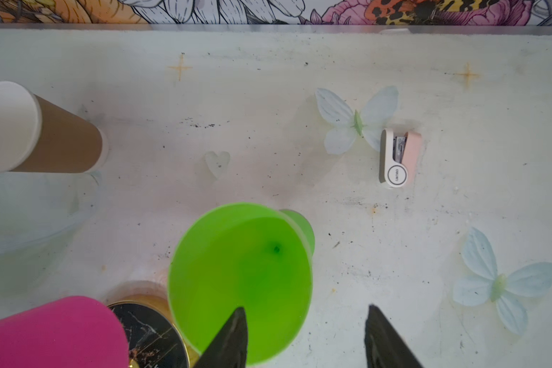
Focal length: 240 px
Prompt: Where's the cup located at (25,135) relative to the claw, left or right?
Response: left

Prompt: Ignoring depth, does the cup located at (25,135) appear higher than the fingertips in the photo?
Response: yes

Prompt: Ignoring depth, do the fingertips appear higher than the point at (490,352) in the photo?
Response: yes

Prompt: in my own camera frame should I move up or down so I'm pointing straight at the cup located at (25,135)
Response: up

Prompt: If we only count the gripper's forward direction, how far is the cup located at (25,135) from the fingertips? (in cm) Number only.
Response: 17.4

